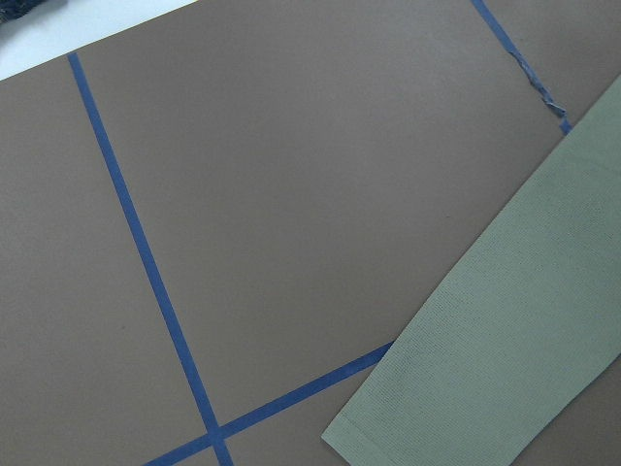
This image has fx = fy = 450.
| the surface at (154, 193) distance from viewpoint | 41.4 centimetres. |
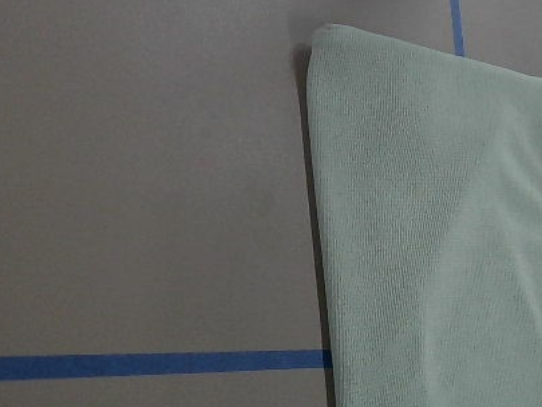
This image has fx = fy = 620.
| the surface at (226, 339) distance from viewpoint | 32.9 centimetres. |
